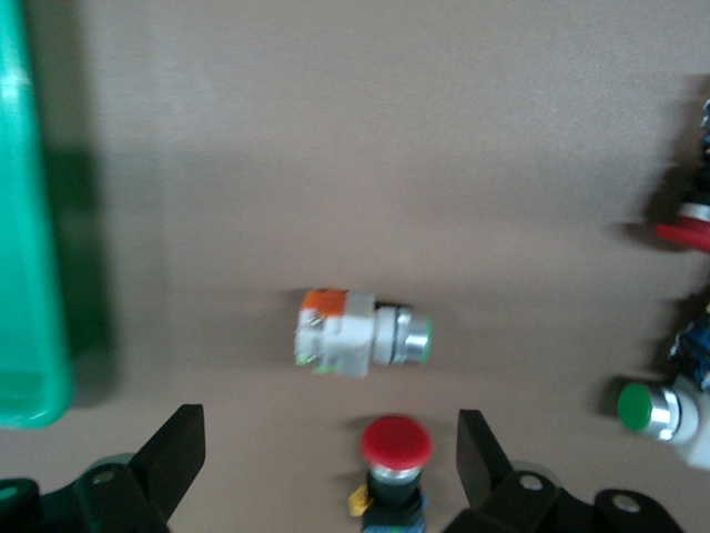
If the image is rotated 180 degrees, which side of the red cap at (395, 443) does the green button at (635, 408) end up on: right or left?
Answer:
left
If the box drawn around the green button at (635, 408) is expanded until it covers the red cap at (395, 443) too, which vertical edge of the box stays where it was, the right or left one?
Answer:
right
